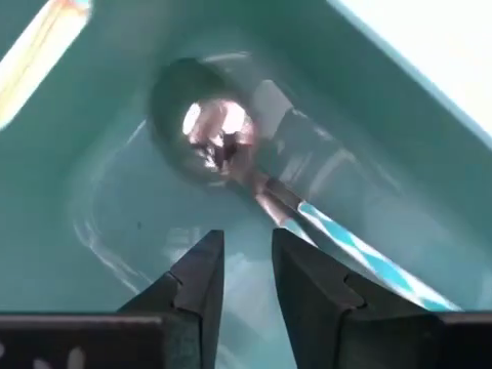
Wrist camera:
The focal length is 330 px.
To bring the tool in line with the light blue handle @ [409, 287], nudge it right.
The camera sees the light blue handle @ [409, 287] at a depth of 13.9 centimeters.
Laterally, the teal bin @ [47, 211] lies away from the gripper tips by 9.0 centimeters to the left.
The approach depth from the fingertips to the teal bin is about 4.1 centimeters.
